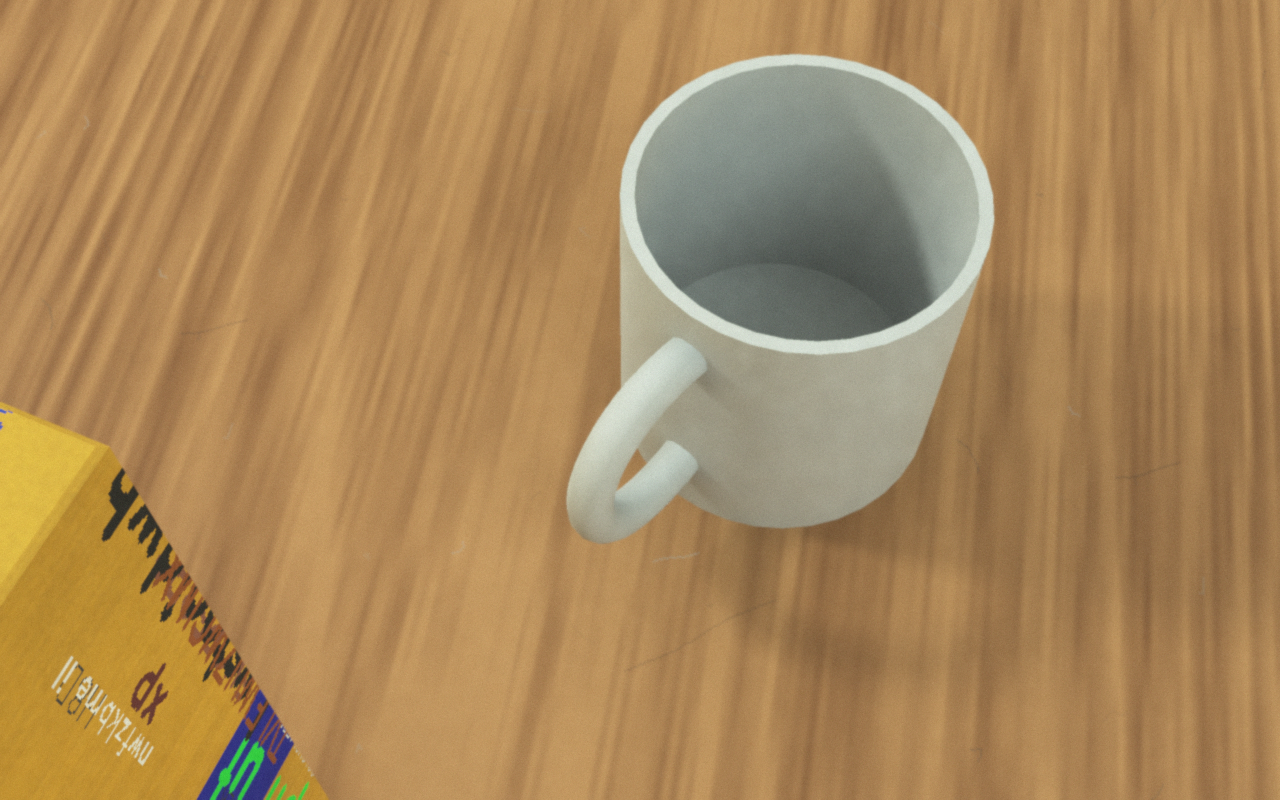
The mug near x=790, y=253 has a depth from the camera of 398 millimeters.
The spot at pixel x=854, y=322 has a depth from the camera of 394 millimeters.
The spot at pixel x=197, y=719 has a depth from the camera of 199 millimeters.
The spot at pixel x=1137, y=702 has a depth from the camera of 348 millimeters.
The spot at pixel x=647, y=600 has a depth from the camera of 359 millimeters.
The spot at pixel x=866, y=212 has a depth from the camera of 372 millimeters.
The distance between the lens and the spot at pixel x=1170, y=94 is 438 millimeters.
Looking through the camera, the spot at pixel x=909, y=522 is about 370 millimeters away.
